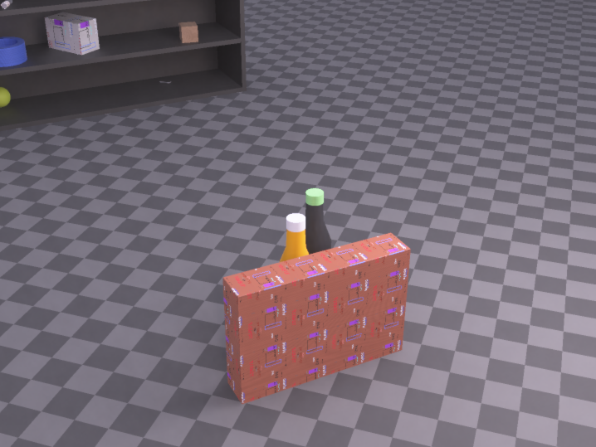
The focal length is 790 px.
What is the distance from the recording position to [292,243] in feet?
4.09

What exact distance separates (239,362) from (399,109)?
1.28 meters

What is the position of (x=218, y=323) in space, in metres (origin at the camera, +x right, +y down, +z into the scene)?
(-0.138, 0.174, 1.387)

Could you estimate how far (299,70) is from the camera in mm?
2573

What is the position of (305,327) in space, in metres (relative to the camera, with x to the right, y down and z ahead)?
(0.011, 0.158, 1.197)

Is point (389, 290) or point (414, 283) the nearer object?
point (389, 290)

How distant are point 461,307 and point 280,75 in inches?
51.66

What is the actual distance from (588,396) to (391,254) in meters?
0.38

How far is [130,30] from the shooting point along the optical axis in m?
2.35

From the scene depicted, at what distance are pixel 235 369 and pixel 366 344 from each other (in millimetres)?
220

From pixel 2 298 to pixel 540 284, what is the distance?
3.268 ft

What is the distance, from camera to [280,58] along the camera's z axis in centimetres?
267.7

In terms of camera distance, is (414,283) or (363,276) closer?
(363,276)

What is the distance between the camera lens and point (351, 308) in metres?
1.22

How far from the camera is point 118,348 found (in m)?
1.32

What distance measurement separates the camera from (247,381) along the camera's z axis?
1.19m

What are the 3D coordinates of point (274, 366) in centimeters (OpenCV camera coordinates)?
(-3.6, 21.6, 120.3)

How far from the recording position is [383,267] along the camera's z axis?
3.988 feet

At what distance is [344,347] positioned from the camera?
49.44 inches

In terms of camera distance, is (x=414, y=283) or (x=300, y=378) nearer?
(x=300, y=378)

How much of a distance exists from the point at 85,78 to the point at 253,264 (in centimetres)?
110.1
